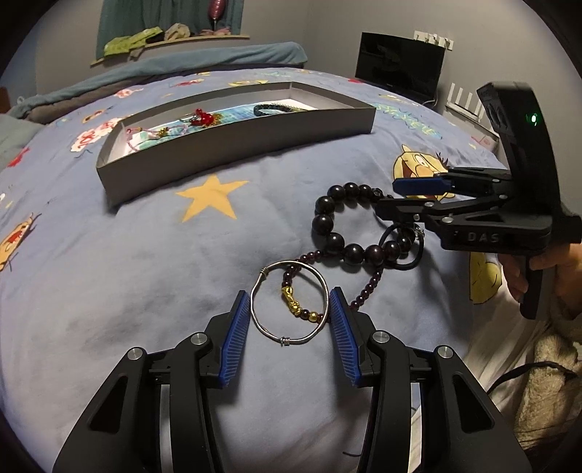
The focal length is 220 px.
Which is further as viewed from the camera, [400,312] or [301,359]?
[400,312]

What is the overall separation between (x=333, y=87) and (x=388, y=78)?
3.866ft

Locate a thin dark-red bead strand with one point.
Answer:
(367, 286)

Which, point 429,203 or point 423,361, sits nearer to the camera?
point 423,361

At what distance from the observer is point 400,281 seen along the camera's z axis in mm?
141

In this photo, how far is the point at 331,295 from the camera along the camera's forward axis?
0.387ft

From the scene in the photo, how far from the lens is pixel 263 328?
11.2 centimetres

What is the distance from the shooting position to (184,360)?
0.206 ft

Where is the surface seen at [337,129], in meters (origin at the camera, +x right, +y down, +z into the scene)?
(0.049, -0.118, 0.213)

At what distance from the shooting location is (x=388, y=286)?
0.451 ft

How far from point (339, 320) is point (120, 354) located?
0.113 metres

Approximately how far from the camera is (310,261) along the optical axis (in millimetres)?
144

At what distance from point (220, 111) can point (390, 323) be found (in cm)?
33.8

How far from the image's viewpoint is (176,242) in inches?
4.77

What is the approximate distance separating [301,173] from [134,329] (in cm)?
16.0

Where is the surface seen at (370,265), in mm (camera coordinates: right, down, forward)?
(54, 17, 145)

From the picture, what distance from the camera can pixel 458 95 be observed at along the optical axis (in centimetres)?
86.8

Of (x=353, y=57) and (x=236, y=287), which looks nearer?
(x=236, y=287)

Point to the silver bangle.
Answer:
(290, 303)
